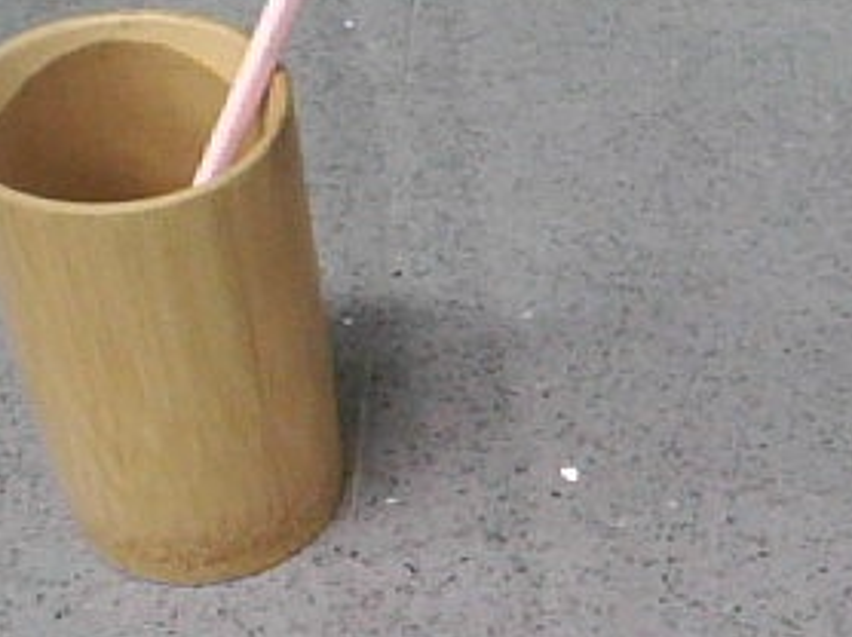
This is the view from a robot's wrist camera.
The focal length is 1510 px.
What does the bamboo cup located at (157, 298) measure across? Answer in centimetres. Roughly is fine. Return JSON.
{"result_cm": 7}
Give an estimate of the overall length of the bamboo cup located at (157, 298). Answer in centimetres. Roughly is fine. Return JSON.
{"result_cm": 14}
